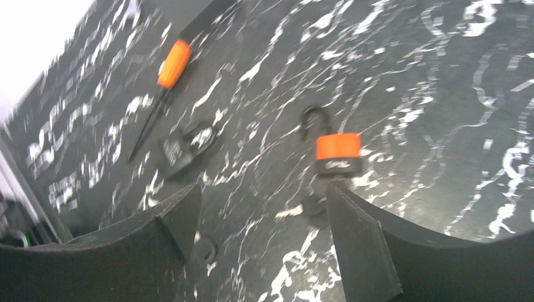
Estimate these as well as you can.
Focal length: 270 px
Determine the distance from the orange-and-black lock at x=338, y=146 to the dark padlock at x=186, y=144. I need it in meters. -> 0.182 m.
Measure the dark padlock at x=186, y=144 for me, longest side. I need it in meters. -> 0.084 m.
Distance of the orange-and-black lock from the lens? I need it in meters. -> 0.272 m.
